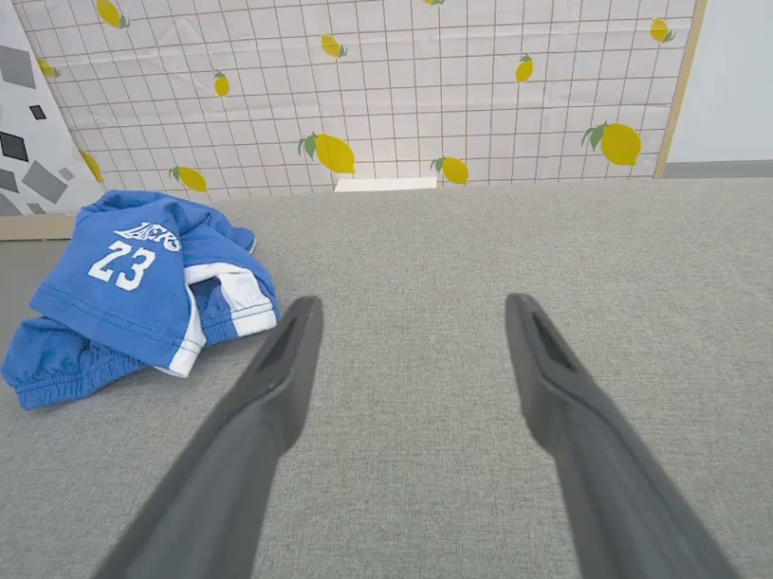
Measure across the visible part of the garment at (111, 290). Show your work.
Actual size ~ 15.6 cm
Opposite edges: (33, 307), (257, 261)
Size in the image = sqrt((257 - 33)**2 + (307 - 261)**2) = 229 px
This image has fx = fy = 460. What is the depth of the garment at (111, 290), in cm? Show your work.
Distance = focal length * actual size / size in the image = 460 * 15.6 / 229 = 31.3 cm
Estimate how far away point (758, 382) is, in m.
0.25
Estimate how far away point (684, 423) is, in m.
0.24
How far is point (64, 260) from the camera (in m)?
0.32
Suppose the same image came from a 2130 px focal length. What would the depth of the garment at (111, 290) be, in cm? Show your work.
Distance = focal length * actual size / size in the image = 2130 * 15.6 / 229 = 145.1 cm
